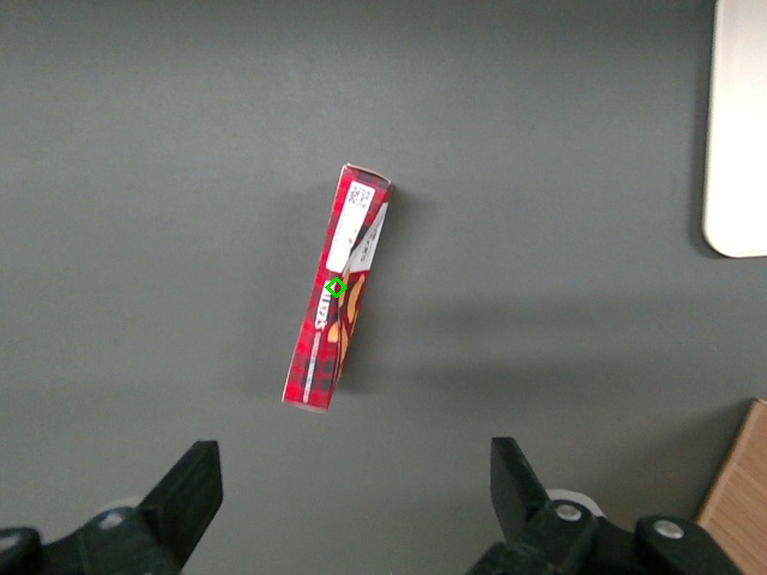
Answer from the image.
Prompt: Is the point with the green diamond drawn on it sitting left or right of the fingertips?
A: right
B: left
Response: B

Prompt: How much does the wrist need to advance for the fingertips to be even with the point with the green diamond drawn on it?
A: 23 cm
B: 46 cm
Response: A

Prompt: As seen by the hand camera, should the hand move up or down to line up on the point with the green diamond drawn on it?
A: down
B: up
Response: B

